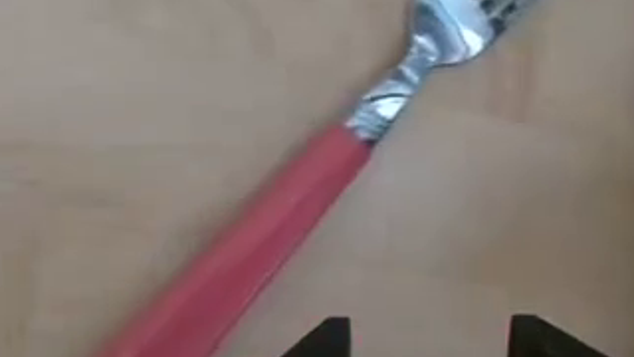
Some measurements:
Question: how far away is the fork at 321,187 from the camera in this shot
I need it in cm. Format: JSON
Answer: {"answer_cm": 16.0}

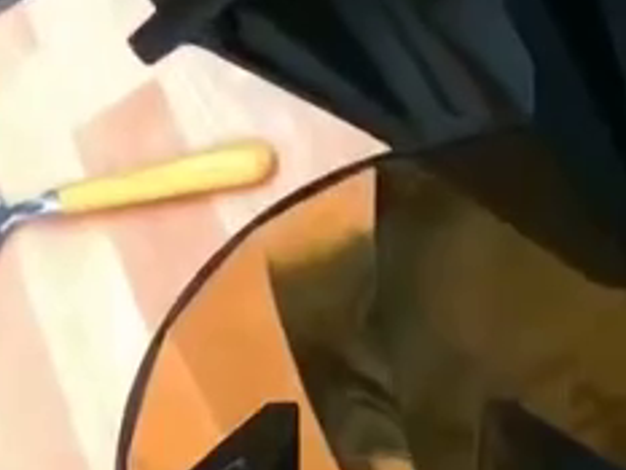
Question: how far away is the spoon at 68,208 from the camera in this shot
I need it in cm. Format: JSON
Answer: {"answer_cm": 38.6}

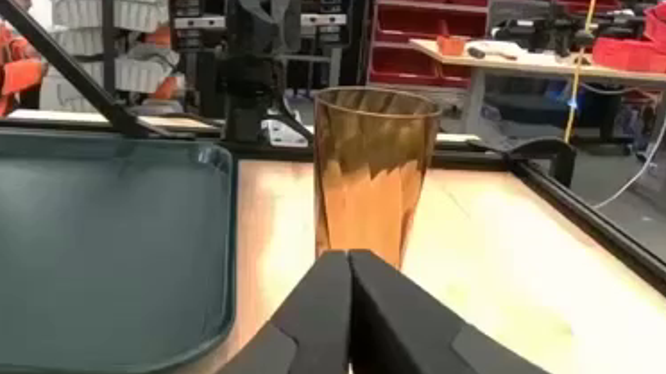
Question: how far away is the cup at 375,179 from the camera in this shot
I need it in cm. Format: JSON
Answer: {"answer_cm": 38.8}

